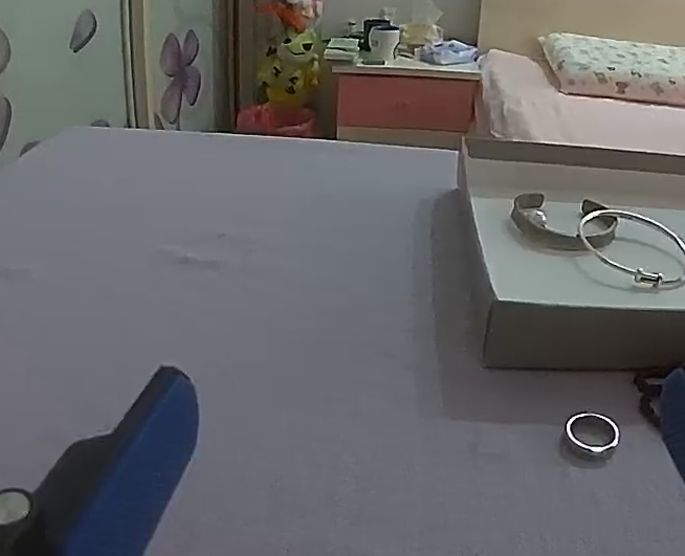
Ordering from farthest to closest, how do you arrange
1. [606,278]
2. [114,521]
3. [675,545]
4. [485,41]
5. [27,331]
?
[485,41]
[606,278]
[27,331]
[675,545]
[114,521]

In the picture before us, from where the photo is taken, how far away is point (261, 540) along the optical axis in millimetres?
197

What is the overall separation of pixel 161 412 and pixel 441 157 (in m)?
0.421

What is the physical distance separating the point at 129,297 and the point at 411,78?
1.776 metres

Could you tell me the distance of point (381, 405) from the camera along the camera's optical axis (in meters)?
0.255

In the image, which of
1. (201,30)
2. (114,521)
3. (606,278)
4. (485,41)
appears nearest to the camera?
(114,521)

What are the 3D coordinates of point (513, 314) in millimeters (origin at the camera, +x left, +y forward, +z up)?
(-69, 256, -16)

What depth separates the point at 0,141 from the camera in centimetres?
98.7

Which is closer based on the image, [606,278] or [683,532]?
[683,532]

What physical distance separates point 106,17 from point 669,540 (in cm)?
145.8

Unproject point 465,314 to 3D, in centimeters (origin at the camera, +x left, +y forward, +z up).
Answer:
(-5.9, 30.9, -1.8)

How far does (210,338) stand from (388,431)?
9.7 centimetres

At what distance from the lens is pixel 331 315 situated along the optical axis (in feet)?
1.015

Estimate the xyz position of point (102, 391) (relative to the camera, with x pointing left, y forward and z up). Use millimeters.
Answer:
(102, 256, -49)

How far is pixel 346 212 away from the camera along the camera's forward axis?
1.330ft

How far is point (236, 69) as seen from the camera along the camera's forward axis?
228.5 centimetres

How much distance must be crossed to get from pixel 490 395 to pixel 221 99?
2130mm

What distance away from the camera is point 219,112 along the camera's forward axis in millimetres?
2198

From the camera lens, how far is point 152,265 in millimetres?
345

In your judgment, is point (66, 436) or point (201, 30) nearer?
point (66, 436)

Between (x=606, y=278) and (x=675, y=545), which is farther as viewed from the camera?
(x=606, y=278)

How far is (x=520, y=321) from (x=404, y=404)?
58 millimetres

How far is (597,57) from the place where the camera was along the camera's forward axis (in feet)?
5.897
